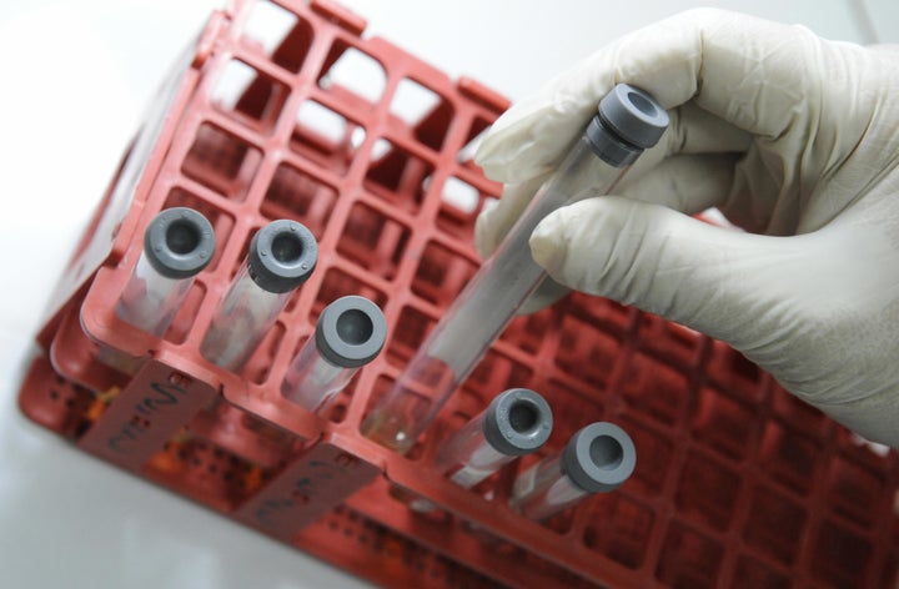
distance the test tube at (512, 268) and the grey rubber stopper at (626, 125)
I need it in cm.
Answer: About 5.0cm
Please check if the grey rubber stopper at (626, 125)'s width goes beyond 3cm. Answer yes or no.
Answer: No
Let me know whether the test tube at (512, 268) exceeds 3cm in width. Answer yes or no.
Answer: No
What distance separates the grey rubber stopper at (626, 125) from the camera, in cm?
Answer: About 28.7cm
